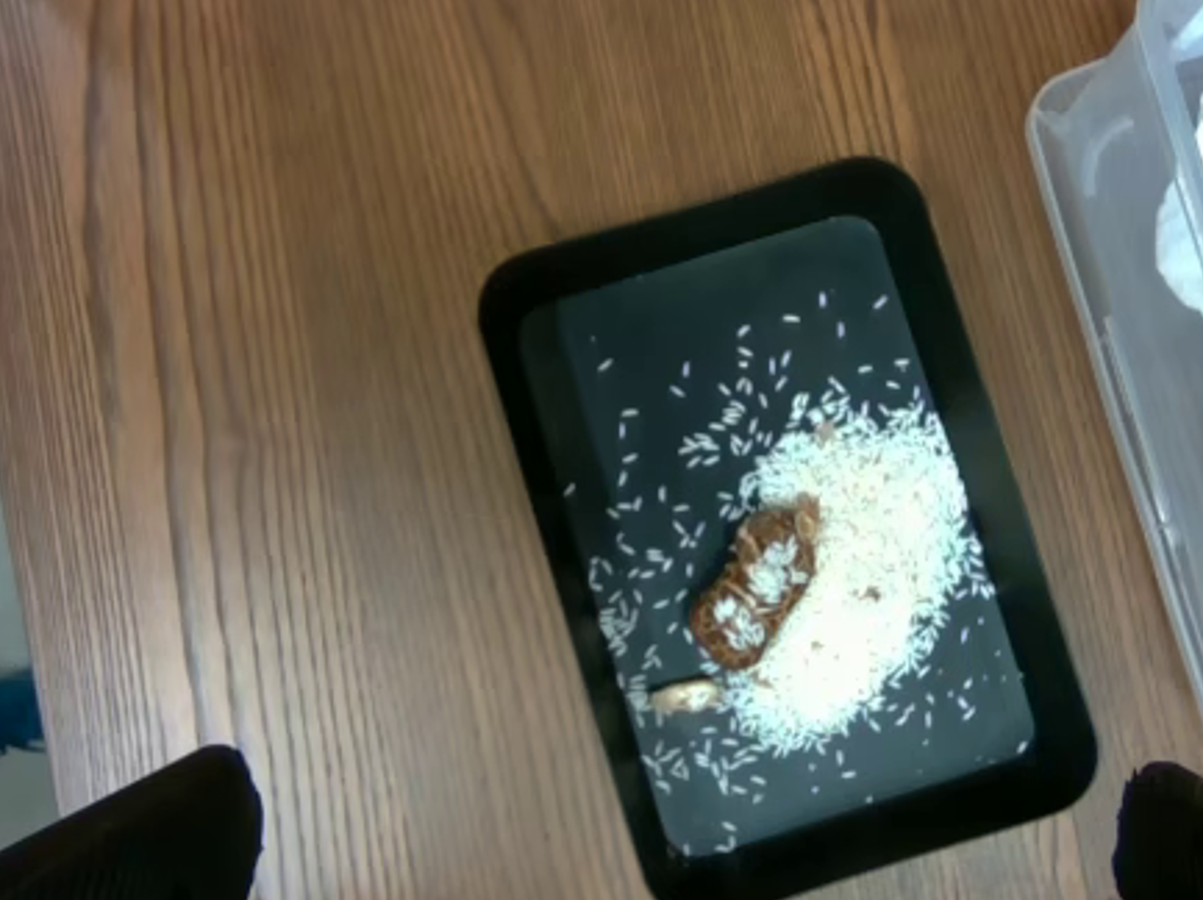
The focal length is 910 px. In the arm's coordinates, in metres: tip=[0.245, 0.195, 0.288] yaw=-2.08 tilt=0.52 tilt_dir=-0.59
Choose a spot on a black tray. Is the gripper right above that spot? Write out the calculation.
Black tray: pixel (618, 306)
Going straight down, the gripper lands at: (659, 604)
Error right in the picture ~ -0.018 m
Error up in the picture ~ 0.129 m
Picture right, in the arm's axes = (cos(yaw), sin(yaw)) = (cos(-2.08), sin(-2.08)) = (-0.487, -0.873)
Picture up, in the arm's axes = (-sin(yaw), cos(yaw)) = (0.873, -0.487)
Move = error right * picture right + error up * picture up = -0.018 * (-0.487, -0.873) + 0.129 * (0.873, -0.487) = (0.121, -0.047) m
Goal = tip + move = (0.245, 0.195) + (0.121, -0.047) = (0.366, 0.148) m
Length of the move = sqrt(0.121**2 + (-0.047)**2) = 0.130 m
Lined up (within 0.02 m)? 0.130 >= 0.02, so no
